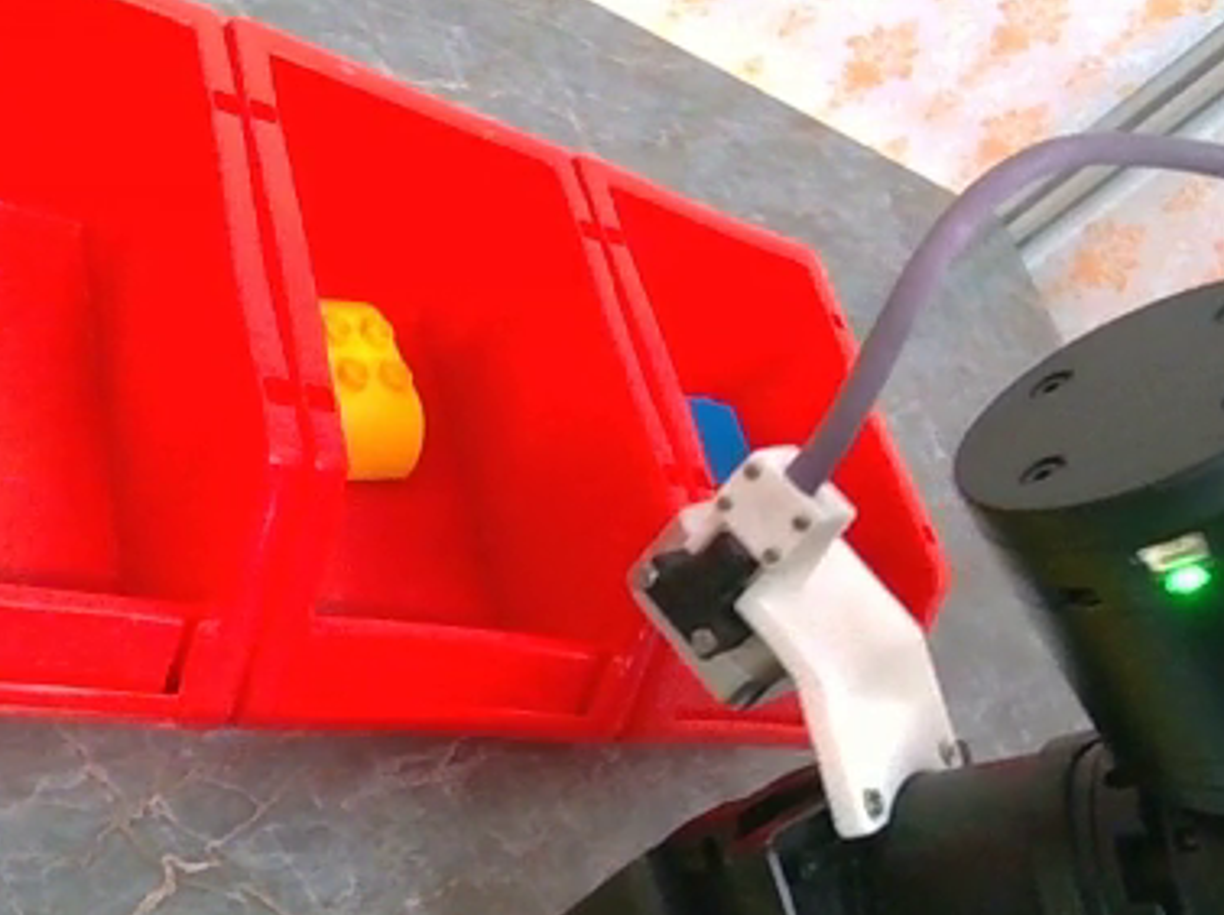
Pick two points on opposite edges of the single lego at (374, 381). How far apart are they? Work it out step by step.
Real span: about 5.6 cm
Opposite edges: (361, 303), (392, 478)
Span in the image = sqrt((392 - 361)^2 + (478 - 303)^2) = 178 px
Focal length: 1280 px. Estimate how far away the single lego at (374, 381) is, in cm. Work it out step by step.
Depth = focal length * real span / span in the image = 1280 * 5.6 / 178 = 40.3 cm
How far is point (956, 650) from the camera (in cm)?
56.0
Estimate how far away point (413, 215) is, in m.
0.40
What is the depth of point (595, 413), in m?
0.37
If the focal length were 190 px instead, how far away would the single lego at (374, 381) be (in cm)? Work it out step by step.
Depth = focal length * real span / span in the image = 190 * 5.6 / 178 = 6.0 cm
